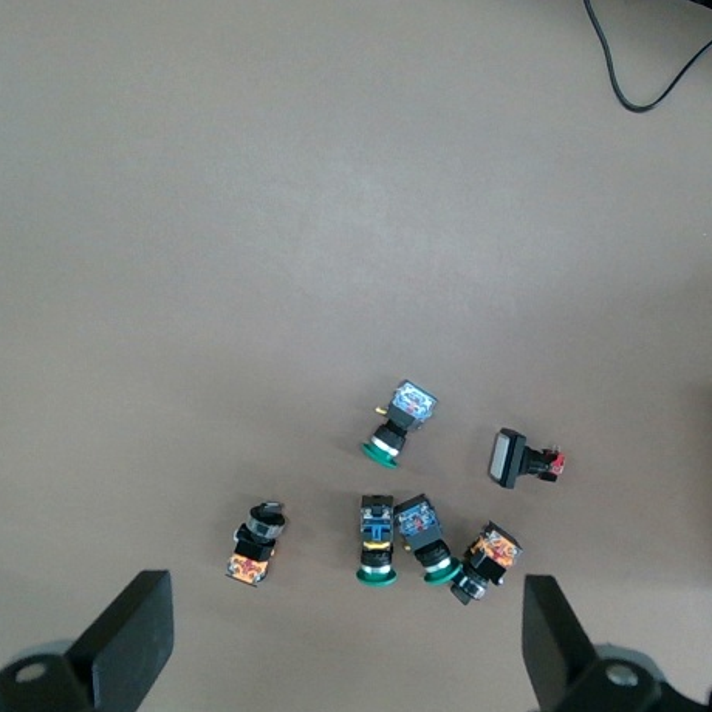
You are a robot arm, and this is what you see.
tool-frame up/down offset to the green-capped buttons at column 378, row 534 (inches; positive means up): -5.1
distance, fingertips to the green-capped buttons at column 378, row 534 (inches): 15.3
